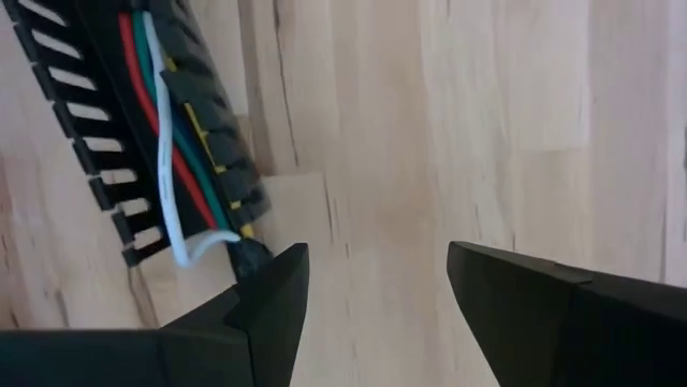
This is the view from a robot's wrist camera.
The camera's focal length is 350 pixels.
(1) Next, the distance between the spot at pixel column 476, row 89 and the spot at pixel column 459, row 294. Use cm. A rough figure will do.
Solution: 12 centimeters
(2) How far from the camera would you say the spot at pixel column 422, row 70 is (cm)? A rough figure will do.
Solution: 17 centimeters
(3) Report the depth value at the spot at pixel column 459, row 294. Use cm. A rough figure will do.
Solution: 10 centimeters
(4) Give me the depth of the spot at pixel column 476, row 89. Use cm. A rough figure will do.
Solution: 18 centimeters
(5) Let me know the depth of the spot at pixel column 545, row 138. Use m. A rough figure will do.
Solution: 0.18 meters
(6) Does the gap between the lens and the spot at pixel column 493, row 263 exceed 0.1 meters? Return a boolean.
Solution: False
